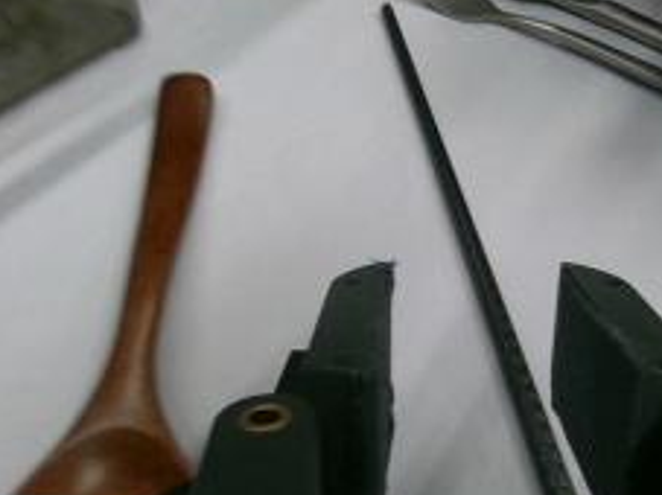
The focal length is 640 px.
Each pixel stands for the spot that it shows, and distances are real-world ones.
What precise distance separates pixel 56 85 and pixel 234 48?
57mm

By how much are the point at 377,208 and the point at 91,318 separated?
0.079m

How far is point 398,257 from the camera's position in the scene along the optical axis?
0.562 ft

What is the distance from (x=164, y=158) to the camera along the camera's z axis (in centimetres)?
18.2

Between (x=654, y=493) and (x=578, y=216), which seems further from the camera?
(x=578, y=216)

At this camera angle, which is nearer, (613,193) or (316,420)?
(316,420)

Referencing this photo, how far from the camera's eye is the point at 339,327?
0.273ft

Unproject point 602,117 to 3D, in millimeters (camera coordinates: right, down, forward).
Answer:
(95, -46, 212)

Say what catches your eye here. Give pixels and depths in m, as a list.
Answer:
- wooden spoon (153, 260): 0.157 m
- chopstick (459, 205): 0.182 m

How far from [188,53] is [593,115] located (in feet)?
0.461

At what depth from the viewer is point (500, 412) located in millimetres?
143

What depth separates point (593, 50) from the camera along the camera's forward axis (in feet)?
0.759

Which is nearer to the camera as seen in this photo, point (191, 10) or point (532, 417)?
point (532, 417)

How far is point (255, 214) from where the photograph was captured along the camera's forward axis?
18.0cm

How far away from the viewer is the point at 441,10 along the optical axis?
24.8cm

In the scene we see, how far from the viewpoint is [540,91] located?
0.721 feet

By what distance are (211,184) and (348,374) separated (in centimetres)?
12.3

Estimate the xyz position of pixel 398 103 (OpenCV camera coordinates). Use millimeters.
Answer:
(23, -48, 213)
